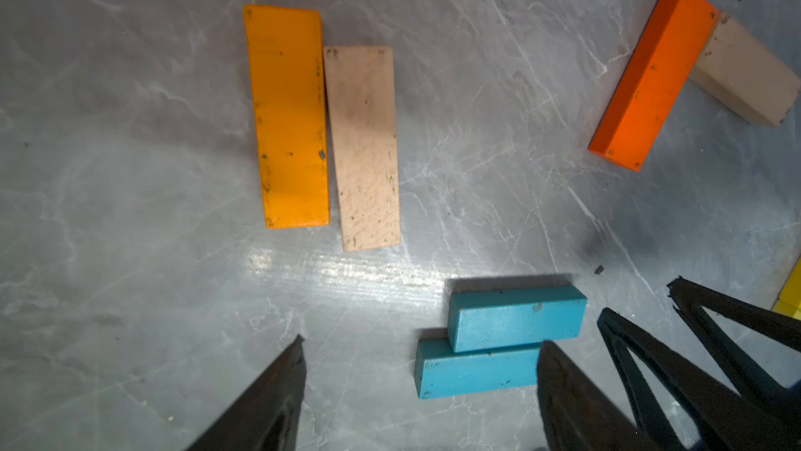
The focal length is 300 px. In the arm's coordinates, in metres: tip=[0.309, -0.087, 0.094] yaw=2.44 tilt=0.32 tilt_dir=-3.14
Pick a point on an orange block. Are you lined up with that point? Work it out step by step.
Orange block: pixel (684, 17)
Going straight down, the gripper lands at: (388, 244)
Offset right in the picture ~ 0.158 m
Offset up in the picture ~ 0.112 m
Picture right, in the arm's axes = (cos(yaw), sin(yaw)) = (cos(2.44), sin(2.44)) = (-0.764, 0.645)
Picture up, in the arm's axes = (-sin(yaw), cos(yaw)) = (-0.645, -0.764)
Move = offset right * picture right + offset up * picture up = 0.158 * (-0.764, 0.645) + 0.112 * (-0.645, -0.764) = (-0.193, 0.016) m
New position = tip + move = (0.309, -0.087) + (-0.193, 0.016) = (0.116, -0.071) m
Distance to move = sqrt((-0.193)**2 + 0.016**2) = 0.194 m
Lined up (within 0.02 m)? 0.194 >= 0.02, so no
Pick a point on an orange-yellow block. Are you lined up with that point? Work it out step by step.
Orange-yellow block: pixel (284, 32)
Going straight down, the gripper lands at: (388, 244)
Offset right in the picture ~ -0.040 m
Offset up in the picture ~ 0.098 m
Picture right, in the arm's axes = (cos(yaw), sin(yaw)) = (cos(2.44), sin(2.44)) = (-0.764, 0.645)
Picture up, in the arm's axes = (-sin(yaw), cos(yaw)) = (-0.645, -0.764)
Move = offset right * picture right + offset up * picture up = -0.040 * (-0.764, 0.645) + 0.098 * (-0.645, -0.764) = (-0.033, -0.101) m
New position = tip + move = (0.309, -0.087) + (-0.033, -0.101) = (0.276, -0.188) m
Distance to move = sqrt((-0.033)**2 + (-0.101)**2) = 0.106 m
Lined up (within 0.02 m)? 0.106 >= 0.02, so no
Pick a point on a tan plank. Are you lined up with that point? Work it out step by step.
Tan plank: pixel (359, 68)
Going straight down, the gripper lands at: (388, 244)
Offset right in the picture ~ -0.012 m
Offset up in the picture ~ 0.085 m
Picture right, in the arm's axes = (cos(yaw), sin(yaw)) = (cos(2.44), sin(2.44)) = (-0.764, 0.645)
Picture up, in the arm's axes = (-sin(yaw), cos(yaw)) = (-0.645, -0.764)
Move = offset right * picture right + offset up * picture up = -0.012 * (-0.764, 0.645) + 0.085 * (-0.645, -0.764) = (-0.046, -0.073) m
New position = tip + move = (0.309, -0.087) + (-0.046, -0.073) = (0.263, -0.160) m
Distance to move = sqrt((-0.046)**2 + (-0.073)**2) = 0.086 m
Lined up (within 0.02 m)? 0.086 >= 0.02, so no
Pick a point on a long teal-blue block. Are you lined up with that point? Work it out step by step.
Long teal-blue block: pixel (513, 317)
Going straight down, the gripper lands at: (388, 244)
Offset right in the picture ~ 0.073 m
Offset up in the picture ~ -0.048 m
Picture right, in the arm's axes = (cos(yaw), sin(yaw)) = (cos(2.44), sin(2.44)) = (-0.764, 0.645)
Picture up, in the arm's axes = (-sin(yaw), cos(yaw)) = (-0.645, -0.764)
Move = offset right * picture right + offset up * picture up = 0.073 * (-0.764, 0.645) + (-0.048) * (-0.645, -0.764) = (-0.025, 0.084) m
New position = tip + move = (0.309, -0.087) + (-0.025, 0.084) = (0.284, -0.003) m
Distance to move = sqrt((-0.025)**2 + 0.084**2) = 0.088 m
Lined up (within 0.02 m)? 0.088 >= 0.02, so no
